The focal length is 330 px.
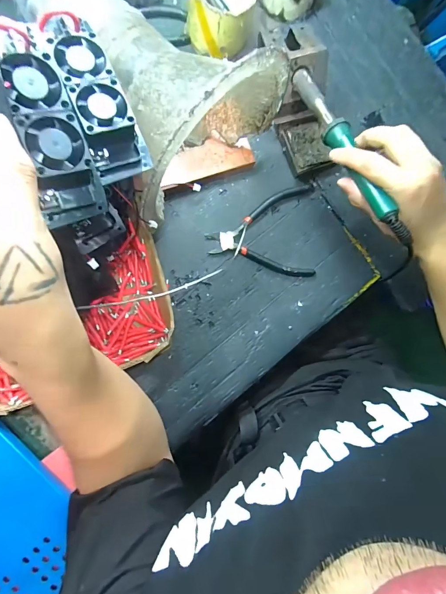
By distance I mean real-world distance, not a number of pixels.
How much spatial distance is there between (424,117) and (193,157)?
35.1 cm

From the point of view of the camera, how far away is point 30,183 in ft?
0.623

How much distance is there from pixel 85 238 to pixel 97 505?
23.0 cm

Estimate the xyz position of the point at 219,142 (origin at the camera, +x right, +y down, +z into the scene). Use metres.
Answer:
(-0.004, -0.204, 0.442)

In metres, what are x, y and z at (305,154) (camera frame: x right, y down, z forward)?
(0.113, -0.196, 0.463)

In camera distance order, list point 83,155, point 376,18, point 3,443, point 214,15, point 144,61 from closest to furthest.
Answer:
point 83,155 < point 144,61 < point 3,443 < point 214,15 < point 376,18

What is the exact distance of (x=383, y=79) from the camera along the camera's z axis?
0.502 m

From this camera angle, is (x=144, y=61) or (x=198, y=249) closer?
(x=144, y=61)

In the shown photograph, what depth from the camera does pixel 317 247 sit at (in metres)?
0.467

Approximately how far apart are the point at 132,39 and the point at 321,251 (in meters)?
0.326

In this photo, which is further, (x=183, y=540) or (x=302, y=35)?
(x=302, y=35)

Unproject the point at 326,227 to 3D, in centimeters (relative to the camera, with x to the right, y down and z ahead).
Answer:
(14.6, -9.8, 47.4)

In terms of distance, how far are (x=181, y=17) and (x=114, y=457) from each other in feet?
1.803

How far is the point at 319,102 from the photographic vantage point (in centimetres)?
39.3

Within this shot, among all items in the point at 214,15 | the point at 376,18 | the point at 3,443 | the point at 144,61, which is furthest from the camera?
the point at 376,18

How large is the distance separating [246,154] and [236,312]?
0.211 meters

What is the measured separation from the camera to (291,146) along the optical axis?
18.26 inches

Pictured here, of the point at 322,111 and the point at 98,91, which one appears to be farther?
the point at 322,111

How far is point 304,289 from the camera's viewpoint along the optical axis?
0.458 meters

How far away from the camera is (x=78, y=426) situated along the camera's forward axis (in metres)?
0.264

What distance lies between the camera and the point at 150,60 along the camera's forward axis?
32.5cm

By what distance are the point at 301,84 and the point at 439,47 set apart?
519mm

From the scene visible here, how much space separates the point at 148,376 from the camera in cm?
41.8
